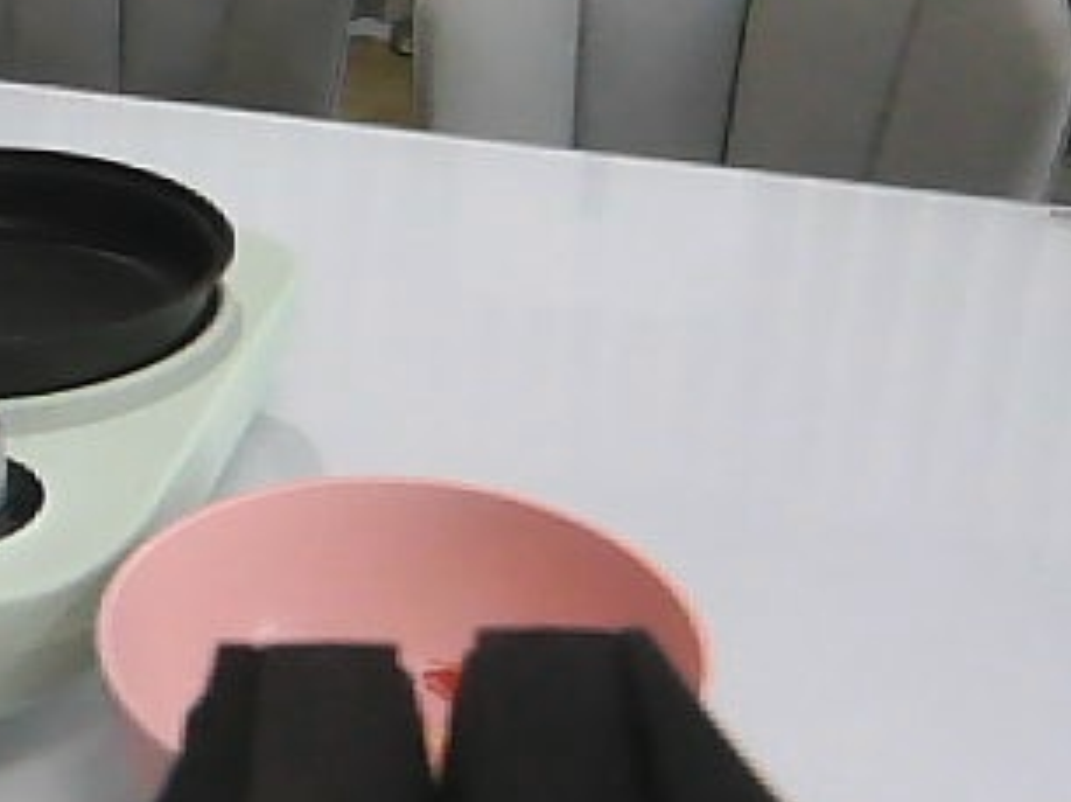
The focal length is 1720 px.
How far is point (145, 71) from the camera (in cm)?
182.3
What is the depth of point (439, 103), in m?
1.27
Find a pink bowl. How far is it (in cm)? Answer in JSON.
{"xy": [400, 562], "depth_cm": 42.6}
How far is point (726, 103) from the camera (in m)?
1.33
